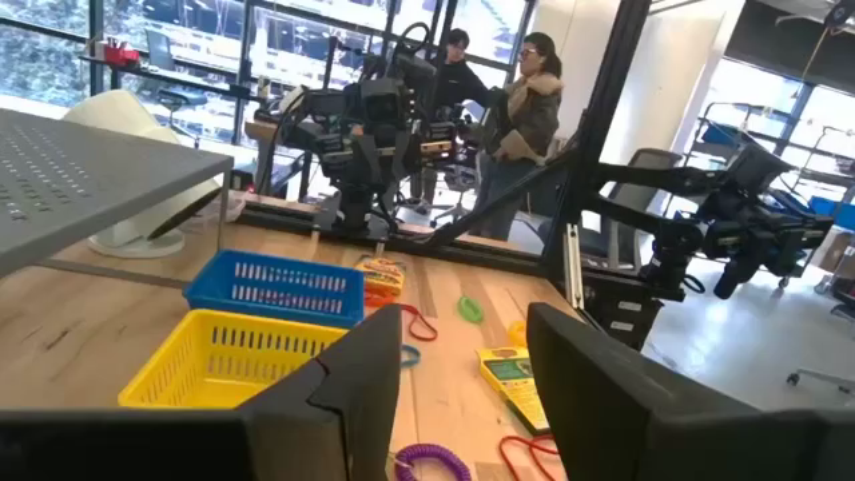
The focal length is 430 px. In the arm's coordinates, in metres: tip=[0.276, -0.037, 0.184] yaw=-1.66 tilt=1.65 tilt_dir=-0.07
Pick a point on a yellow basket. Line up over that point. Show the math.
Yellow basket: at (227, 353)
Where the gripper would land: below the image
Error right in the image: about -0.142 m
Error up in the image: about 0.208 m
Image right, in the arm's axes = (cos(yaw), sin(yaw)) = (cos(-1.66), sin(-1.66)) = (-0.089, -0.996)
Image up, in the arm's axes = (-sin(yaw), cos(yaw)) = (0.996, -0.089)
Move = error right * image right + error up * image up = -0.142 * (-0.089, -0.996) + 0.208 * (0.996, -0.089) = (0.220, 0.123) m
Target = tip + move = (0.276, -0.037) + (0.220, 0.123) = (0.496, 0.086) m
Length of the move = sqrt(0.220^2 + 0.123^2) = 0.252 m
Lined up before moving (within 0.02 m)? 0.252 >= 0.02, so no
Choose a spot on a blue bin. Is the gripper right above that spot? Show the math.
Blue bin: at (254, 285)
Where the gripper would land: below the image
Error right in the image: about -0.171 m
Error up in the image: about 0.334 m
Image right, in the arm's axes = (cos(yaw), sin(yaw)) = (cos(-1.66), sin(-1.66)) = (-0.089, -0.996)
Image up, in the arm's axes = (-sin(yaw), cos(yaw)) = (0.996, -0.089)
Move = error right * image right + error up * image up = -0.171 * (-0.089, -0.996) + 0.334 * (0.996, -0.089) = (0.348, 0.141) m
Target = tip + move = (0.276, -0.037) + (0.348, 0.141) = (0.624, 0.104) m
Length of the move = sqrt(0.348^2 + 0.141^2) = 0.375 m
Lined up (within 0.02 m)? 0.375 >= 0.02, so no
